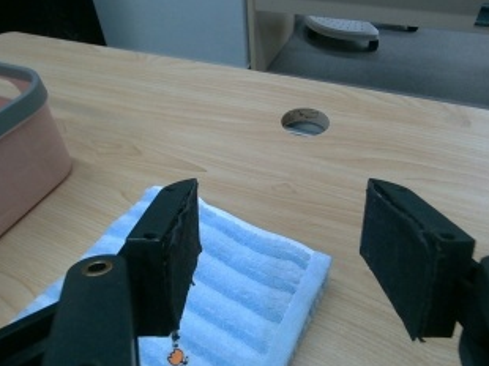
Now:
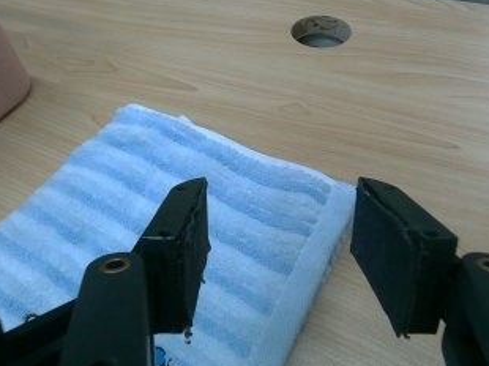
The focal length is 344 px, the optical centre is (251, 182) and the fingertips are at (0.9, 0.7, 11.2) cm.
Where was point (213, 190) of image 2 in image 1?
[222, 256]
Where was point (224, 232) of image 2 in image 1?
[231, 290]
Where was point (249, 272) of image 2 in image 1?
[250, 321]
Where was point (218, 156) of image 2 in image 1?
[225, 230]
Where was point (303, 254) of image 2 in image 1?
[290, 307]
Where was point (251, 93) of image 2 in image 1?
[249, 175]
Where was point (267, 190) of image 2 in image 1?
[263, 257]
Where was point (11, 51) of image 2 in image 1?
[61, 141]
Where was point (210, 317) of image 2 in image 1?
[220, 356]
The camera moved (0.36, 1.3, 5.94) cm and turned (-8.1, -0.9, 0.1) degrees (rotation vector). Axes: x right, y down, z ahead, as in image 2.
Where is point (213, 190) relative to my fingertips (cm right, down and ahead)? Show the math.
Same point in image 1: (222, 256)
Lens distortion: small, but there's too little parallax to triangulate reliably
Depth ≈ 17.5 cm
Right of the camera = (x − centre x) × depth / focal length = (213 − 251) × 17.5 / 344 = -1.9 cm
Down from the camera = (y − centre y) × depth / focal length = (190 − 182) × 17.5 / 344 = 0.4 cm
Offset = (right, down, depth) − fingertips = (-1.9, 0.4, 17.5) − (0.9, 0.7, 11.2) = (-2.8, -0.3, 6.3) cm
Between the fingers? no
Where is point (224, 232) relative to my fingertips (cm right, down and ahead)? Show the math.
Same point in image 1: (231, 290)
Lens distortion: small
Without the rotation = (231, 290) rotated by (8.1, 0.9, -0.1) degrees = (237, 238)
Parallax in x = 237 − 224 = 13 px
Pixels from centre = 237 − 251 = -14 px
Depth = (focal length × move right − pixels from centre × move ahead) / parallax = (344 × 0.36 − (-14) × 5.94) / 13 = (123.84 − (-83.16)) / 13 = 207 / 13 = 15.9 cm
Right of the camera = (x − centre x) × depth / focal length = (224 − 251) × 15.9 / 344 = -1.2 cm
Down from the camera = (y − centre y) × depth / focal length = (232 − 182) × 15.9 / 344 = 2.3 cm
Offset = (right, down, depth) − fingertips = (-1.2, 2.3, 15.9) − (0.9, 0.7, 11.2) = (-2.1, 1.6, 4.7) cm
Between the fingers? no
